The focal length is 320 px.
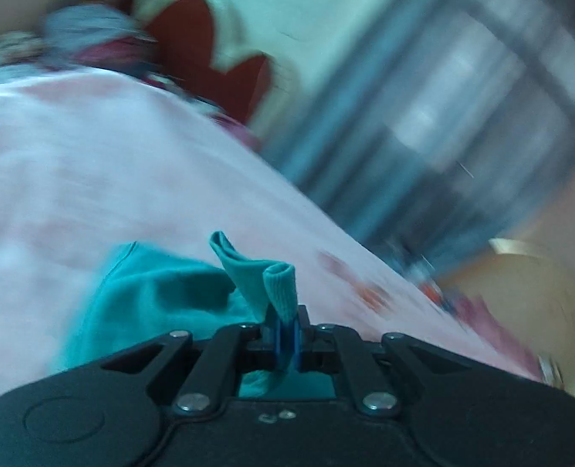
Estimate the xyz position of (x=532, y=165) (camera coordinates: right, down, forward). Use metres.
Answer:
(1.323, -0.370, 1.291)

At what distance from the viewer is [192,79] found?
1.554 m

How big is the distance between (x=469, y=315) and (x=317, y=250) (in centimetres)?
154.9

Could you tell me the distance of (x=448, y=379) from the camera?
6.4cm

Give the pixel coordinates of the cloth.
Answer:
(156, 293)

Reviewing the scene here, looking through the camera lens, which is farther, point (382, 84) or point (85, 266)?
point (382, 84)

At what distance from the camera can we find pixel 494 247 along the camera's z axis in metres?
1.510

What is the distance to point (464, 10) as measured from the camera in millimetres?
1079

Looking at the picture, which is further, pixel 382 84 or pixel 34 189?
pixel 382 84

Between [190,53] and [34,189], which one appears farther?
[190,53]

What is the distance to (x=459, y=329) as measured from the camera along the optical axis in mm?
534

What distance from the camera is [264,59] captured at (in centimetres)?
146.0

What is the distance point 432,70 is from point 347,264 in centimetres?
132.7

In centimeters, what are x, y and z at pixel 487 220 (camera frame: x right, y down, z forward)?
(110.4, -7.4, 148.0)

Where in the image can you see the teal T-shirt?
(270, 284)

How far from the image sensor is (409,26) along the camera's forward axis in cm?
120.1

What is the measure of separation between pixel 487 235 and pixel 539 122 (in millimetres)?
709

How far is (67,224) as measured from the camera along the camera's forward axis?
0.218m

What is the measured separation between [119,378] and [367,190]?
1.620 m
